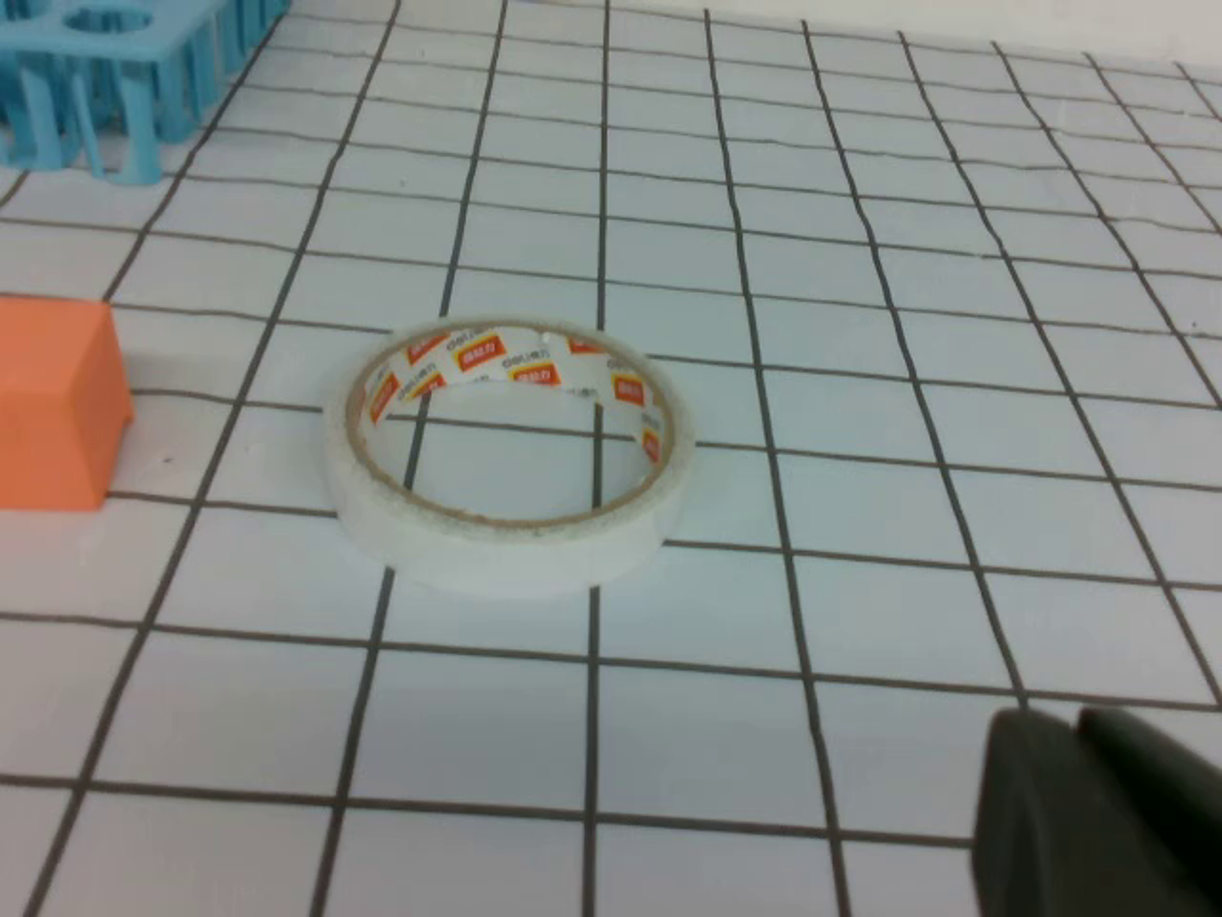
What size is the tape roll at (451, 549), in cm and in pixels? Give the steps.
Real size ≈ 9.1 cm
Opposite edges: (327, 457), (692, 457)
Size in pixels = 692 - 327 = 365 px
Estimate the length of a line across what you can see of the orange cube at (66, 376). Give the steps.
Real size ≈ 4.9 cm
Opposite edges: (66, 300), (66, 509)
Size in pixels = 509 - 300 = 209 px
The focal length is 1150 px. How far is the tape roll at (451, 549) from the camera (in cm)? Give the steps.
Distance from the camera = focal length · real size / size in pixels = 1150 · 9.1 / 365 = 28.7 cm
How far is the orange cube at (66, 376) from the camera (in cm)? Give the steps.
Distance from the camera = focal length · real size / size in pixels = 1150 · 4.9 / 209 = 27.0 cm
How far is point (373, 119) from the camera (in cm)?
45.0
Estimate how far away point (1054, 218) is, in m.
0.454
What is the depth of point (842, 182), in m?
0.458
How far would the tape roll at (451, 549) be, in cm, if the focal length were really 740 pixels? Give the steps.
Distance from the camera = focal length · real size / size in pixels = 740 · 9.1 / 365 = 18.4 cm
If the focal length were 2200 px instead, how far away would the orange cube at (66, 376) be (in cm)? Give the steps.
Distance from the camera = focal length · real size / size in pixels = 2200 · 4.9 / 209 = 51.6 cm
